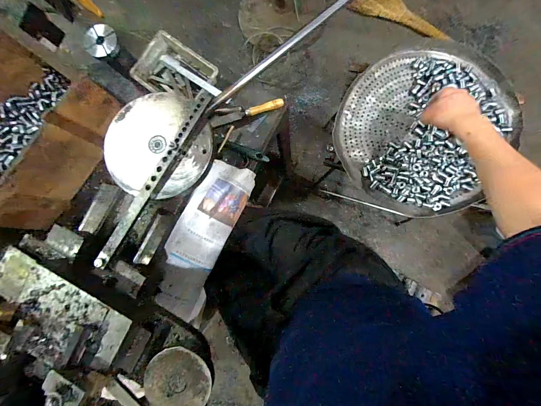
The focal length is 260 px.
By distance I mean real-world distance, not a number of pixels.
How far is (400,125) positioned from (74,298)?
71.4 centimetres

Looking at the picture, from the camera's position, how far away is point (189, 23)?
1.41 m

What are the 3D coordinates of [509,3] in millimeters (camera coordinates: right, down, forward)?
(1314, -1096, 1423)

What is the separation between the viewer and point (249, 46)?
4.741 ft

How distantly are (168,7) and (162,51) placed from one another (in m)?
1.02

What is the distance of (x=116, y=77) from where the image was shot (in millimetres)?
565

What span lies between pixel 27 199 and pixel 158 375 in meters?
0.43

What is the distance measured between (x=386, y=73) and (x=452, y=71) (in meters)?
0.14

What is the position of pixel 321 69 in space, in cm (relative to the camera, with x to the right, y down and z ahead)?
(29.1, -76.6, 148.0)

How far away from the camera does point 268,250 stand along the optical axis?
0.58 metres

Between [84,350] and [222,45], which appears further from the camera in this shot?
[222,45]

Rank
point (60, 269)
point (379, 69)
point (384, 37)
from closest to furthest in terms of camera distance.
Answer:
1. point (60, 269)
2. point (379, 69)
3. point (384, 37)

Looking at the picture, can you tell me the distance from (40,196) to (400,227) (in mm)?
1288

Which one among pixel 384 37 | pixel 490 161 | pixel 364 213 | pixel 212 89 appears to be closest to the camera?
pixel 490 161

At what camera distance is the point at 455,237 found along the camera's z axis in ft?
3.84

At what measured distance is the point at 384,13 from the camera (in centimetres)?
131.4

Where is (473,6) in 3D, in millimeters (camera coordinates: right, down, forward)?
(1036, -1003, 1325)

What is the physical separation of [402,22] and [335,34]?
334mm

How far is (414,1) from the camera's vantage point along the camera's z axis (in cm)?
144.0

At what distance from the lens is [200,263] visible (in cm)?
55.0

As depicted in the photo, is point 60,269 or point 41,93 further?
point 41,93

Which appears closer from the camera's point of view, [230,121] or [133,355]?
[133,355]

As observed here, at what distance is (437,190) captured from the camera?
1.846 ft
